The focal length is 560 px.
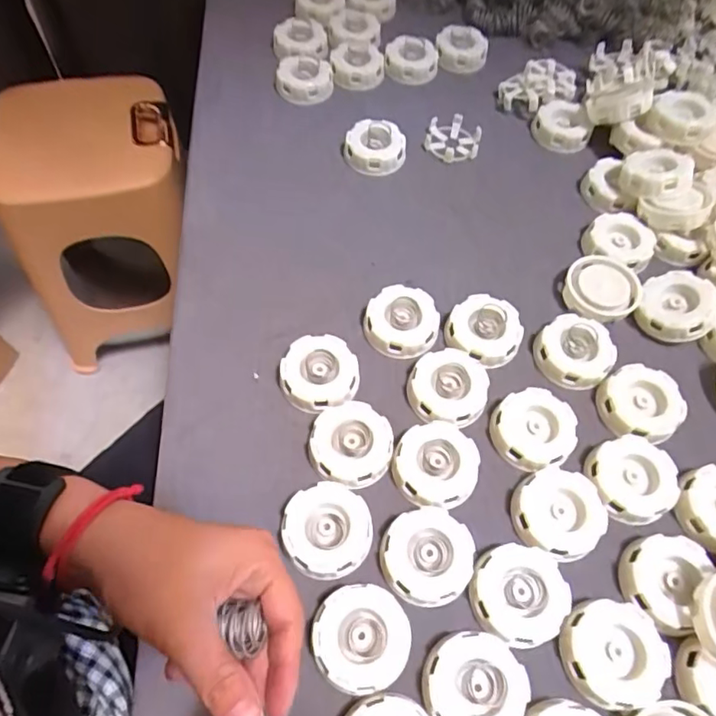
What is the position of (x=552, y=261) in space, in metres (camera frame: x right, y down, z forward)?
(0.183, -0.090, 0.526)

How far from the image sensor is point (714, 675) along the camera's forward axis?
350mm

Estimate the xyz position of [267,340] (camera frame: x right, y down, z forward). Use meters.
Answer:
(-0.077, -0.015, 0.479)

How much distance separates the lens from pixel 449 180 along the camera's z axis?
22.21 inches

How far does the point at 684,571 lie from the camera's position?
382 millimetres

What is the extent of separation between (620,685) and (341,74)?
62.2 cm

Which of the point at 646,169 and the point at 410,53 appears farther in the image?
the point at 410,53

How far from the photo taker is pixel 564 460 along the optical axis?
42.1 cm

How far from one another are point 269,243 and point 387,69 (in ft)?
0.900

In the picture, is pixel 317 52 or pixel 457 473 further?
pixel 317 52

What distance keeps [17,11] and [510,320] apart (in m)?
1.340

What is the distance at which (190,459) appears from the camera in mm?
433

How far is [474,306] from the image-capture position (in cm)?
48.2

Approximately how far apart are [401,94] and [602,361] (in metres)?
0.368

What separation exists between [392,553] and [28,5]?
4.904 ft

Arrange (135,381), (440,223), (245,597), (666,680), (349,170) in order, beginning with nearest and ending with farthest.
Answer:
(245,597)
(666,680)
(440,223)
(349,170)
(135,381)

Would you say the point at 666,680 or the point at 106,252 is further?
the point at 106,252

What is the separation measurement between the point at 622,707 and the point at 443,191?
1.443 ft

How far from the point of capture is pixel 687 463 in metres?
0.440

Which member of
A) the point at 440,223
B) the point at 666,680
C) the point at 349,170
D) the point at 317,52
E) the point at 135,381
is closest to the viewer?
the point at 666,680

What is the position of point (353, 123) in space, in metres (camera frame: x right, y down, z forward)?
(-0.004, -0.248, 0.595)

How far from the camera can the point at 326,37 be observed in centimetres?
64.9

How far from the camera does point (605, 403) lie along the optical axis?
44.8 centimetres
